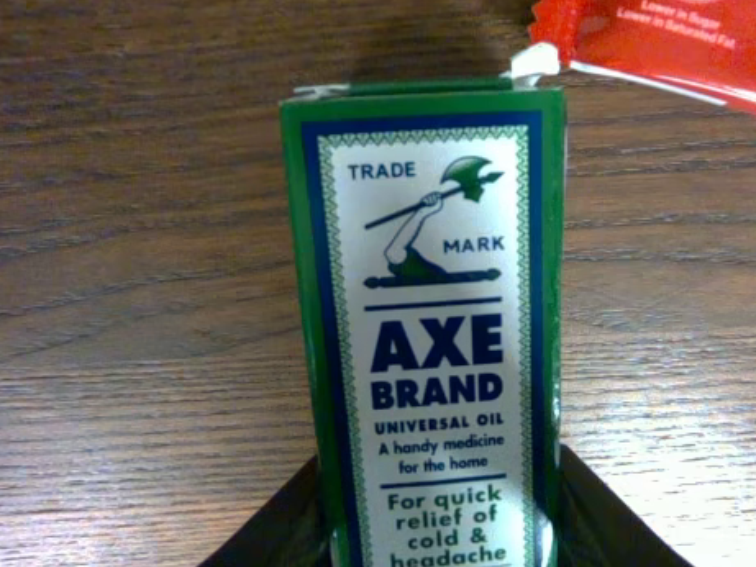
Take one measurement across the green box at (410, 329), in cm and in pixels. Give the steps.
Actual size ≈ 3.2 cm
Edge pixels: (304, 329), (558, 329)
Apparent size = 558 − 304 = 254 px
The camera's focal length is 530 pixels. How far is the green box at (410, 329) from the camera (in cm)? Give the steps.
Distance = focal length × actual size / apparent size = 530 × 3.2 / 254 = 6.7 cm
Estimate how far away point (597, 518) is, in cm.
6.7
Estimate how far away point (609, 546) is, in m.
0.06
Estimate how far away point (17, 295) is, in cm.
8.5
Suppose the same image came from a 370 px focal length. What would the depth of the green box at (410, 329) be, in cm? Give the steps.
Distance = focal length × actual size / apparent size = 370 × 3.2 / 254 = 4.7 cm
